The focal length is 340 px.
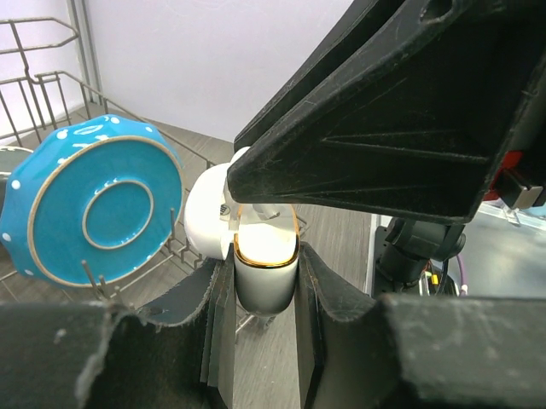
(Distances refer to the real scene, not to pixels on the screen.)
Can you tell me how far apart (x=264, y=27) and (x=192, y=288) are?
68.0 cm

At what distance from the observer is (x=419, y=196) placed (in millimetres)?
112

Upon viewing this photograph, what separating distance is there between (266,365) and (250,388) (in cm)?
3.2

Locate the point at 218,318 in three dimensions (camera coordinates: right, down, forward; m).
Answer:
(-0.014, 0.028, 0.082)

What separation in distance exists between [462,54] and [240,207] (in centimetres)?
8.0

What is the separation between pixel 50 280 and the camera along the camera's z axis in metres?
0.318

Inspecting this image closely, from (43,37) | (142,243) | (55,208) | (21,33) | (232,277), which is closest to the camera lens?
(232,277)

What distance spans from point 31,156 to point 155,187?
121 millimetres

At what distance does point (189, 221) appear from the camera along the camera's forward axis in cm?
10.3

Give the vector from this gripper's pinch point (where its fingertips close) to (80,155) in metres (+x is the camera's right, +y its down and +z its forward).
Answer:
(-0.165, -0.063, 0.141)

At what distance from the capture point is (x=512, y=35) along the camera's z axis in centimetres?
7.7

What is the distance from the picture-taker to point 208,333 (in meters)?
0.071

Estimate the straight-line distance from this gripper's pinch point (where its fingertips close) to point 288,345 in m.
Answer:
0.305

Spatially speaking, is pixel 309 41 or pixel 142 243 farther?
pixel 309 41

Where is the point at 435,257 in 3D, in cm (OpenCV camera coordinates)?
(21.1, 6.7, 43.5)

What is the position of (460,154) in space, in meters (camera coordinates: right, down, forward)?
(0.053, -0.015, 0.095)

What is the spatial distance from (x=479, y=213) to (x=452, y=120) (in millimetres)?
719

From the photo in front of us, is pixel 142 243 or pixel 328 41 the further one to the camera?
pixel 142 243

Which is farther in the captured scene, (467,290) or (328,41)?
(467,290)

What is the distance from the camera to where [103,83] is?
831mm

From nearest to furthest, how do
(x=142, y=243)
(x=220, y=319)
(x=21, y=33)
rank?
(x=220, y=319)
(x=142, y=243)
(x=21, y=33)

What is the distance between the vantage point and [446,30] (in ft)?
0.249

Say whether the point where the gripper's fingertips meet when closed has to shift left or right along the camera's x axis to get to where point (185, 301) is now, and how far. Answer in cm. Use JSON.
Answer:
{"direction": "left", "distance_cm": 1.8}

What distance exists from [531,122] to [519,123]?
0.048 feet

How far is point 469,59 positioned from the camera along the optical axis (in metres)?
0.084

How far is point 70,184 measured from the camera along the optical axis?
0.963ft

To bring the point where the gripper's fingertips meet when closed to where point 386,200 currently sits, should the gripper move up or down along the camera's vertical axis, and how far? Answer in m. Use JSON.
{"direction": "up", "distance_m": 0.020}
